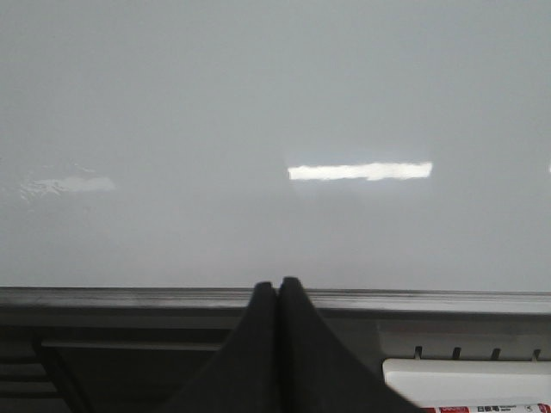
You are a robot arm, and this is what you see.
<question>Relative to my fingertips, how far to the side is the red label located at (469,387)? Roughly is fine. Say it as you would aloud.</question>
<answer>right: two hundred five millimetres</answer>
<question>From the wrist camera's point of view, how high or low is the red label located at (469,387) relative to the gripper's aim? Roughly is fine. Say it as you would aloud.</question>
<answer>down: two hundred seventy-six millimetres</answer>
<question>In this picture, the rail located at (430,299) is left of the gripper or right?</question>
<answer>right</answer>
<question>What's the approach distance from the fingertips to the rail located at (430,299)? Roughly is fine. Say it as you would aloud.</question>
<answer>two hundred nine millimetres</answer>
